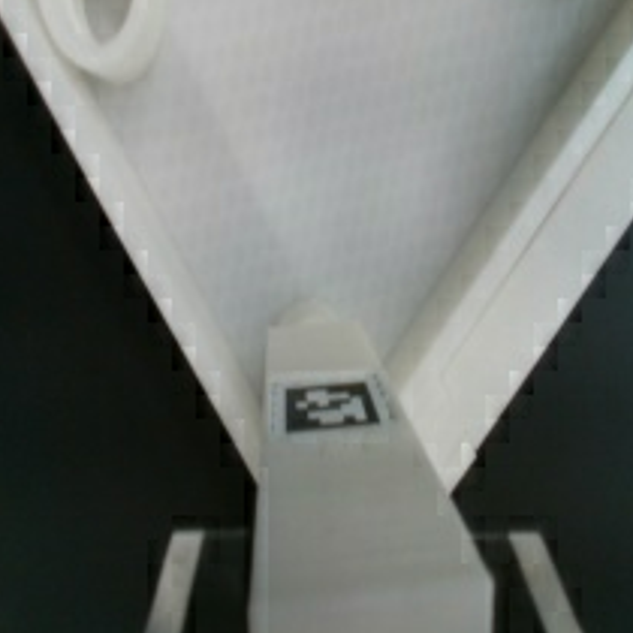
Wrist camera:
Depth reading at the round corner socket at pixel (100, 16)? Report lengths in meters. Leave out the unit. 0.164
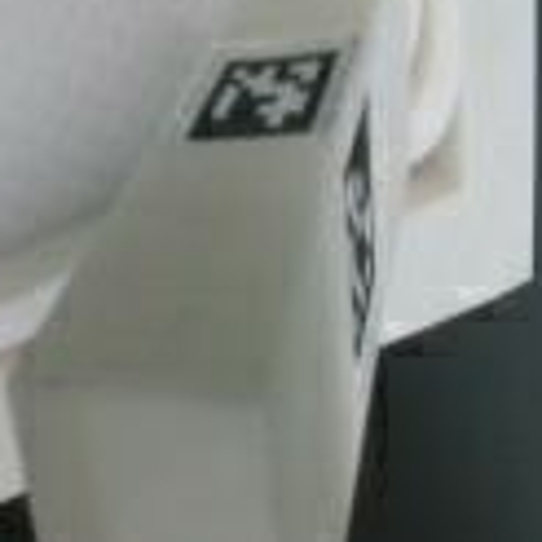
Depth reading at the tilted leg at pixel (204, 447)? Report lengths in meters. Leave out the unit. 0.070
